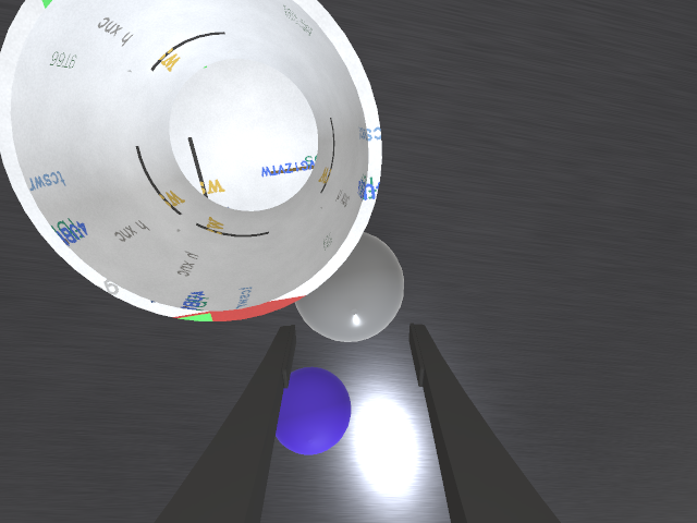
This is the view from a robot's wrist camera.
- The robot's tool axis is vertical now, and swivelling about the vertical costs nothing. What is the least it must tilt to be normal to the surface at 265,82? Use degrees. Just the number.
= 0
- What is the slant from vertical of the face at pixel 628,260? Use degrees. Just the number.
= 90
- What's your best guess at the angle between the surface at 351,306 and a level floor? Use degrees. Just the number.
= 7
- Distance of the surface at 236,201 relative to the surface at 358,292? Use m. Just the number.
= 0.10
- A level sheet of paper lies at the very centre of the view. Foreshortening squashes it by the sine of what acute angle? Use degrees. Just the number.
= 68
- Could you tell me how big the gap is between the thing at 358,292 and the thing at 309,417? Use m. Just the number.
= 0.04
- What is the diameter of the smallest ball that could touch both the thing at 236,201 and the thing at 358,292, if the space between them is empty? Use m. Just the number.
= 0.01
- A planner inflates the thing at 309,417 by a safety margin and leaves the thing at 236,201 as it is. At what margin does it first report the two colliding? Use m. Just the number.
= 0.10
